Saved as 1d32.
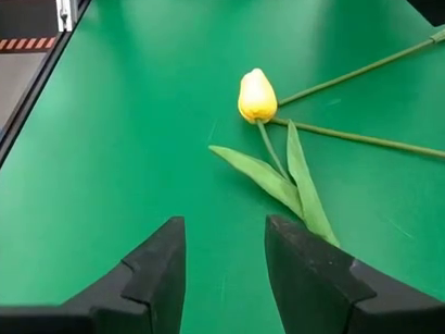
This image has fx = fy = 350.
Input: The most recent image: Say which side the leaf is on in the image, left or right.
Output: Right
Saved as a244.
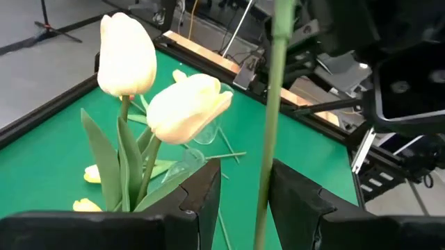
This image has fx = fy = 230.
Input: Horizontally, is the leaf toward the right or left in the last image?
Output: Left
